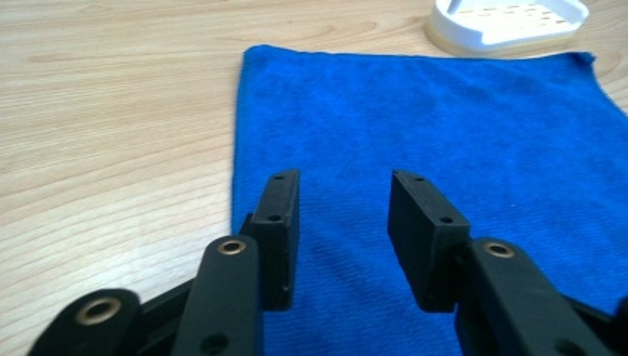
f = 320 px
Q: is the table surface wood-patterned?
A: yes, it is
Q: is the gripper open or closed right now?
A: the gripper is open, with a gap between its fingers.
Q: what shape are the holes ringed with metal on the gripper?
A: round
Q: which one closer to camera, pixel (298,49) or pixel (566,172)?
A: Pixel (566,172)
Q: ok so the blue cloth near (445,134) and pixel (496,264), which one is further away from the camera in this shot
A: The blue cloth near (445,134)
